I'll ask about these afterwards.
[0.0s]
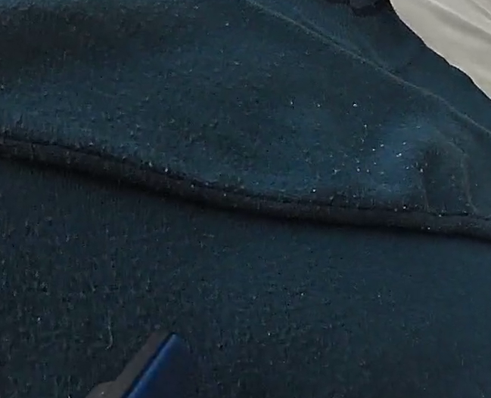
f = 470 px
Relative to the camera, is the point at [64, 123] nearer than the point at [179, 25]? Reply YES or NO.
YES
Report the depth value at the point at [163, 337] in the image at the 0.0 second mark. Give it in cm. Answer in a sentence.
It's about 11 cm away.
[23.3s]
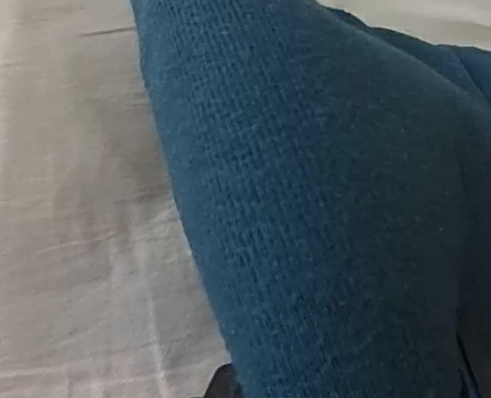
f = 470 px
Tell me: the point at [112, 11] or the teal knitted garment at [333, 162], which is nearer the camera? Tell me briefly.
The teal knitted garment at [333, 162], I think.
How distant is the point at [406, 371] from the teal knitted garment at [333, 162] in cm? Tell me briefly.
Straight line: 5 cm.
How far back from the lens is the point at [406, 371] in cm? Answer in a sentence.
That's 8 cm.
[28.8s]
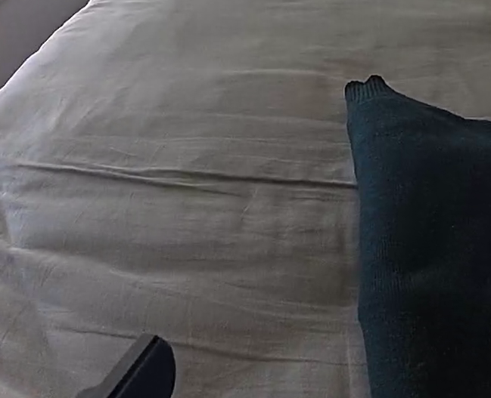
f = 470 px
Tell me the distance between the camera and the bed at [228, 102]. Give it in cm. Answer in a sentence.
The camera is 43 cm from the bed at [228, 102].
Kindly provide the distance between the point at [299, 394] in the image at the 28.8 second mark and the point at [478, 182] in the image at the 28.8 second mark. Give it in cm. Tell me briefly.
Close to 16 cm.
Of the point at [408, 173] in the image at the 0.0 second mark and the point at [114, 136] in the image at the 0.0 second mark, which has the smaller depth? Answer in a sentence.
The point at [114, 136] in the image at the 0.0 second mark is nearer.
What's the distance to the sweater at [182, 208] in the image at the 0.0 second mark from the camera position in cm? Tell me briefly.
16 cm, roughly.
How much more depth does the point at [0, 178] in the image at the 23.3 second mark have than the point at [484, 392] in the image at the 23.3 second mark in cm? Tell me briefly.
By about 9 cm.
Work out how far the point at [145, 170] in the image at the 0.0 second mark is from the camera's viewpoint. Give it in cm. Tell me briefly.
Depth: 15 cm.
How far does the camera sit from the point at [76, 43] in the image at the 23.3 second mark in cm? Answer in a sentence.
The point at [76, 43] in the image at the 23.3 second mark sits about 21 cm away.
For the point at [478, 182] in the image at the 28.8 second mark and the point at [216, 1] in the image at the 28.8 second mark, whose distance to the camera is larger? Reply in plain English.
Looks like the point at [216, 1] in the image at the 28.8 second mark.
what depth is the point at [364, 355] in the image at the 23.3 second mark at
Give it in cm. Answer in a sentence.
It's about 8 cm away.
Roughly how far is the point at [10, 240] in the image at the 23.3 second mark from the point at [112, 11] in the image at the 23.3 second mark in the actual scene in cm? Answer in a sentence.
My estimate is 13 cm.
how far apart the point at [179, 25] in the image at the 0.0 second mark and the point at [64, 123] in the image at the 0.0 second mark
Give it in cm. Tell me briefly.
Straight line: 8 cm.
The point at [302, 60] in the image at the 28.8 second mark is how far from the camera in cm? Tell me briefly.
Somewhere near 47 cm.
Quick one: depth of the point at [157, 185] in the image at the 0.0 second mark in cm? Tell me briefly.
Approximately 15 cm.
